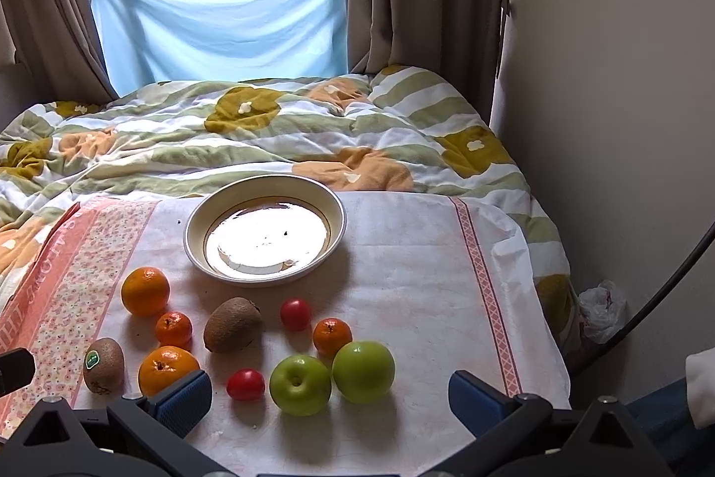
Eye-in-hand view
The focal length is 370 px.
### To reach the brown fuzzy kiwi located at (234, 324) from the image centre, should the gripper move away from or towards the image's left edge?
towards

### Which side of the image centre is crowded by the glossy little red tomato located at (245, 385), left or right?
left

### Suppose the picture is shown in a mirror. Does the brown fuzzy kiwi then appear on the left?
no

